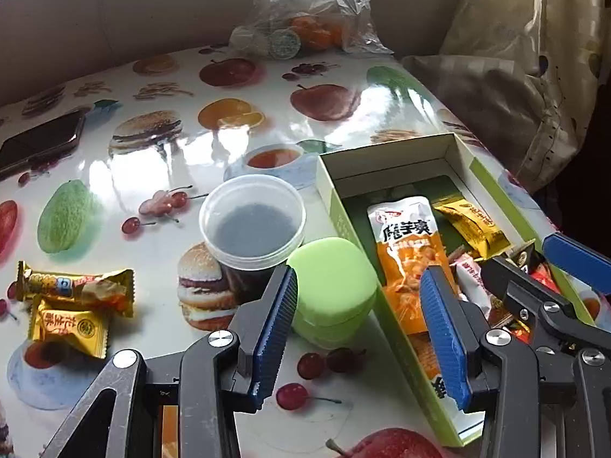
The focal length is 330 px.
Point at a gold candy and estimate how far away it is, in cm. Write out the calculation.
Pixel: (472, 227)
Endpoints: (460, 235), (486, 213)
Span in pixels = sqrt((486 - 460)**2 + (235 - 213)**2) = 34 px
Actual span ~ 2.9 cm
Distance from the camera = focal length * actual span / span in pixels = 330 * 2.9 / 34 = 28.1 cm
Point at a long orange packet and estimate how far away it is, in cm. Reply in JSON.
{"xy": [406, 253], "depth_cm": 24.6}
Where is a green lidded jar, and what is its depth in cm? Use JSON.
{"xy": [334, 287], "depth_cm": 17.5}
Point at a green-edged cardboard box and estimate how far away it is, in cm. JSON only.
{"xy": [336, 199], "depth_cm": 25.2}
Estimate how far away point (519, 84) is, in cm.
58.6
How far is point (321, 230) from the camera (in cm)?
27.3
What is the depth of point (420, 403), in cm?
18.6
